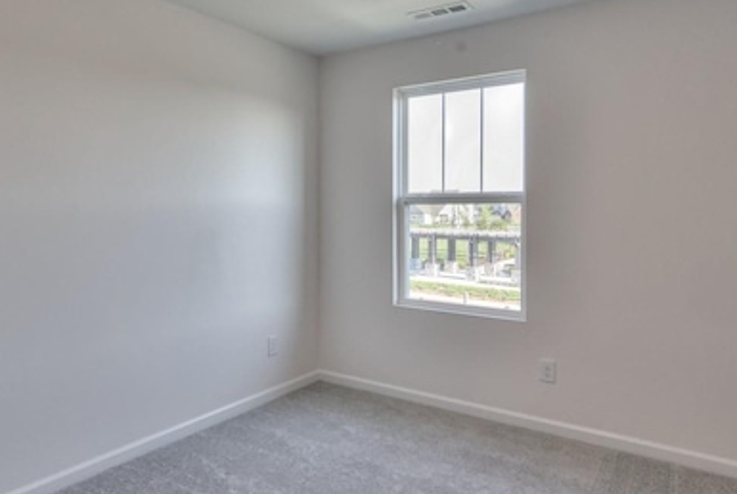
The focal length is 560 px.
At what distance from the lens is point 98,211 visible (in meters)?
2.55

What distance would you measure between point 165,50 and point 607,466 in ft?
9.96

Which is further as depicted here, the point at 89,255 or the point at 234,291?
the point at 234,291

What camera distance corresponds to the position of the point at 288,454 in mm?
2875

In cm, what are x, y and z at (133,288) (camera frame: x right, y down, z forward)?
(-118, 20, 273)

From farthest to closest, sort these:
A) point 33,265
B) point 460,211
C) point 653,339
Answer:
point 460,211
point 653,339
point 33,265

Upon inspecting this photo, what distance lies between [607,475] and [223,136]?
8.62 feet

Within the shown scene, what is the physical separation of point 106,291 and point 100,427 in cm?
65

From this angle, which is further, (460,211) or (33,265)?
(460,211)

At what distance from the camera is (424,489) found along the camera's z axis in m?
2.59

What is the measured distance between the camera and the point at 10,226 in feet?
7.24

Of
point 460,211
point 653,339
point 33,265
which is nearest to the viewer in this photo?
point 33,265

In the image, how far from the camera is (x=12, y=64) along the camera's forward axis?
218cm

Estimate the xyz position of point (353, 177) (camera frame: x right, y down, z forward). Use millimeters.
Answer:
(-120, -488, 3891)

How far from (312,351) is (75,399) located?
1833 millimetres

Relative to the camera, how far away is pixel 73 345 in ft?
8.11

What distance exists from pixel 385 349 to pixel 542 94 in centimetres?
186

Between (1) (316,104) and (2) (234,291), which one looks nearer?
(2) (234,291)

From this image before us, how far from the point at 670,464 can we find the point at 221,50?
3198 mm

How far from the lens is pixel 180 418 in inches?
119

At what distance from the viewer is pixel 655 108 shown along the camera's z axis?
2899mm

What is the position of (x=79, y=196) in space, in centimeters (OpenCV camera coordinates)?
(-133, -23, 246)

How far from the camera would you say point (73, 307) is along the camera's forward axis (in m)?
2.46
